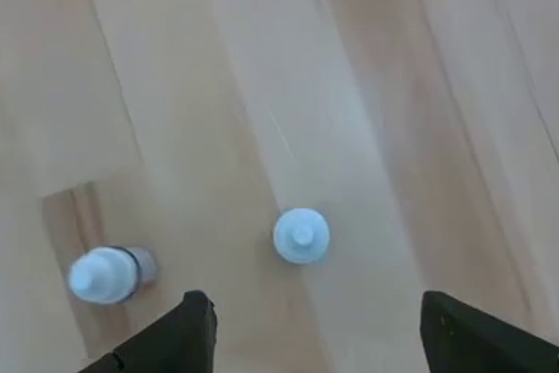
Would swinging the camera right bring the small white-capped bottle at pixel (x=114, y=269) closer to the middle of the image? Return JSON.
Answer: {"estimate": "no"}
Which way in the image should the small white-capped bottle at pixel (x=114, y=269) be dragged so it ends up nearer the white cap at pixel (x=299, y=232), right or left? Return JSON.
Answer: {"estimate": "right"}
